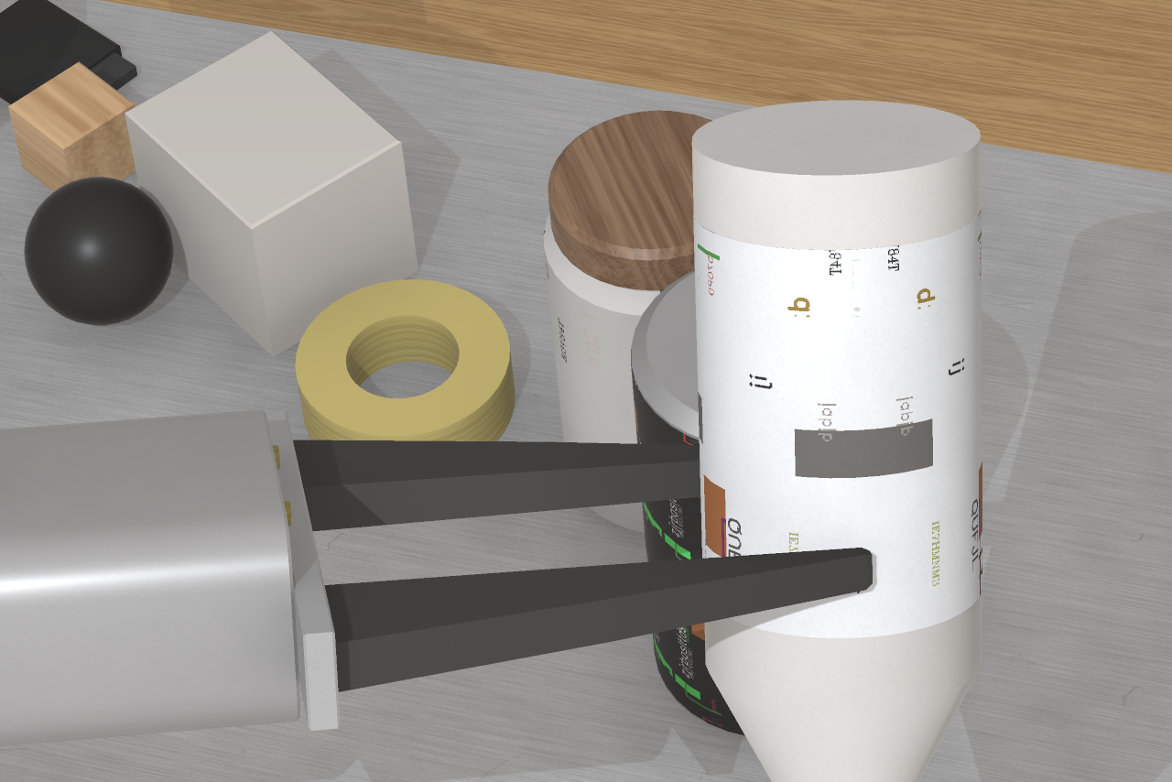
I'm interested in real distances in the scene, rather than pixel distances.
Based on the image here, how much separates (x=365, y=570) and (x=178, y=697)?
33.7cm

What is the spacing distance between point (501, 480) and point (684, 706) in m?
0.233

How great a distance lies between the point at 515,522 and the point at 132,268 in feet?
0.443

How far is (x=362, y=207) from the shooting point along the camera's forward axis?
1176 millimetres

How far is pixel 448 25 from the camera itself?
93.62 inches

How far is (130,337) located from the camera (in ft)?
3.933

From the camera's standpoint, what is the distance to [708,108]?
124.9 cm

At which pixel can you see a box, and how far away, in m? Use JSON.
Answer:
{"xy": [274, 189], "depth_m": 1.160}

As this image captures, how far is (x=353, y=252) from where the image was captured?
1.185m

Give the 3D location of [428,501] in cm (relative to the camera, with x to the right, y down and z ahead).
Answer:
(-3.3, 2.3, 86.6)

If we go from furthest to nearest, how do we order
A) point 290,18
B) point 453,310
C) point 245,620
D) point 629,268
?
point 290,18, point 453,310, point 629,268, point 245,620

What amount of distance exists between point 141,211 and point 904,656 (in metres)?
0.412

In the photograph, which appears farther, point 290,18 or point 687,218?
point 290,18

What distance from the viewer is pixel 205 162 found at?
1169 millimetres

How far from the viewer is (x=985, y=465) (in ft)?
3.754

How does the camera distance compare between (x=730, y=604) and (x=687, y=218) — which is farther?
(x=687, y=218)

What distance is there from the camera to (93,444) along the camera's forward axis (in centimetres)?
84.1

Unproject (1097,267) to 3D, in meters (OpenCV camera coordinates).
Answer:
(0.148, -0.036, 1.193)
